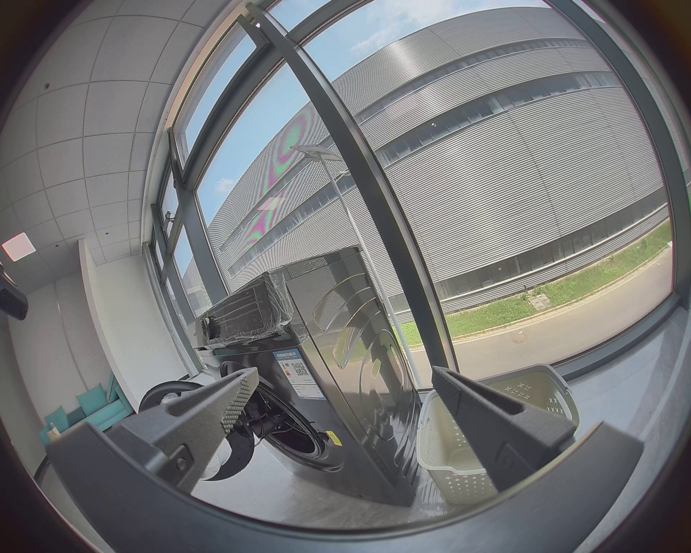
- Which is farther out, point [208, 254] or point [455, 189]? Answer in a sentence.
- Of the two, point [208, 254] and point [455, 189], the farther is point [208, 254].
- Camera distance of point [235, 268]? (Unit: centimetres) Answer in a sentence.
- Looking through the camera, point [235, 268] is about 130.2 cm away.
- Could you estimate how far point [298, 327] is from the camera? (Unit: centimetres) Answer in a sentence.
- Measured from the camera, point [298, 327] is 29.4 cm away.
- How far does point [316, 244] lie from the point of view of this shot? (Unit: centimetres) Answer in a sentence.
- From the lens, point [316, 244] is about 86.4 cm away.
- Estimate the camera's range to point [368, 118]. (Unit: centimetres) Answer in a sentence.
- The camera depth at point [368, 118] is 61.4 cm.
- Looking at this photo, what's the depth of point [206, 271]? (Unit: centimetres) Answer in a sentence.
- The estimated depth of point [206, 271] from the camera is 135.8 cm.
